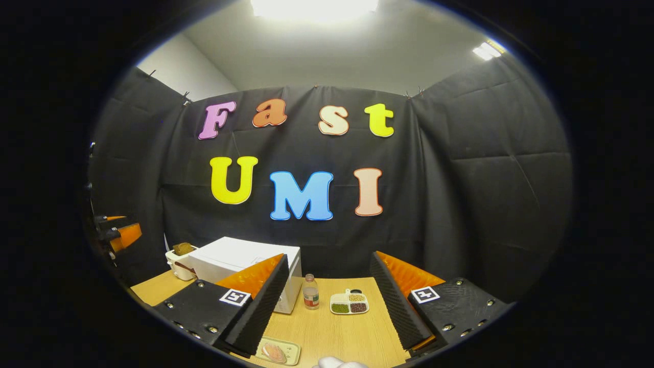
(1) How far does the camera sit from the surface at <373, 66> (mm)?
Solution: 1417 millimetres
(2) How much distance lies between the surface at <335, 200> and the surface at <242, 80>, point to point (mm)?
Solution: 2165 millimetres
(3) How far apart are the surface at <373, 66> and the surface at <256, 186> in real space, point to point (mm)?
Solution: 2008 millimetres
(4) Determine the additional camera distance of the surface at <256, 186> over the surface at <464, 156>. [mm]
Solution: 327 millimetres
